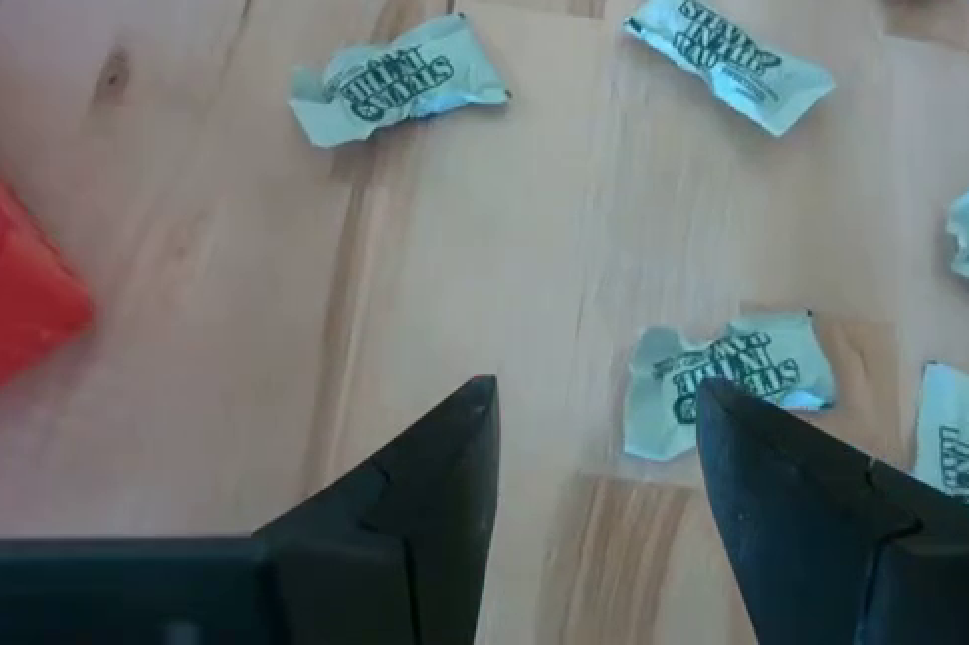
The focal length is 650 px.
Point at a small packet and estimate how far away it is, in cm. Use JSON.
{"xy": [765, 80], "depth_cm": 17.4}
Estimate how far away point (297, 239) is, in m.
0.160
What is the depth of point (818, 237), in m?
0.173
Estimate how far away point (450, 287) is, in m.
0.160
